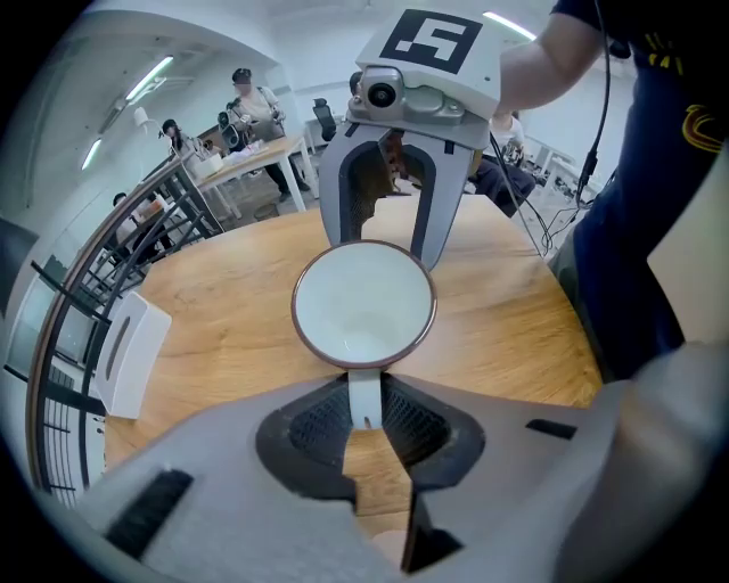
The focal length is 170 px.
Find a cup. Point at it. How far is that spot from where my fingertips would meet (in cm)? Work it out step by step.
Where the fingertips would meet: at (374, 369), depth ≈ 11.0 cm
Cup: at (362, 304), depth ≈ 10.3 cm
Forward = object depth − fingertip depth = 10.3 − 11.0 = -0.7 cm
Right of the fingertips ≈ -0.8 cm
Down from the fingertips ≈ -4.5 cm
Total distance = √(forward² + right² + down²) = √((-0.7)² + (-0.8)² + (-4.5)²) = 4.6 cm
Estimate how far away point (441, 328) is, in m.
0.188
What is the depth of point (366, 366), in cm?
8.6
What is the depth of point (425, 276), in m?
0.104
